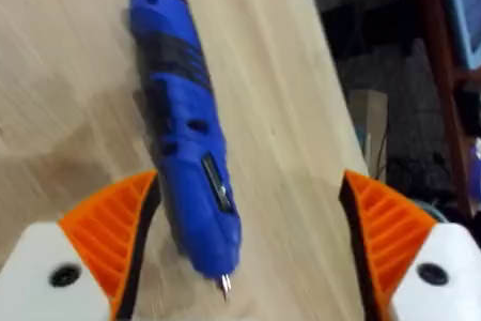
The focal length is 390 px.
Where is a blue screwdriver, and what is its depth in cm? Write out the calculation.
Location: (174, 73)
Opposite edges: (156, 150), (223, 137)
Size in the image = √((223 − 156)² + (150 − 137)²) = 68 px
True size ≈ 3.2 cm
Distance = focal length × true size / size in the image = 390 × 3.2 / 68 = 18.4 cm
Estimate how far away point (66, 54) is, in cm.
16.7
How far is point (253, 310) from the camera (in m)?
0.274
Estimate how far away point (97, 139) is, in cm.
18.1
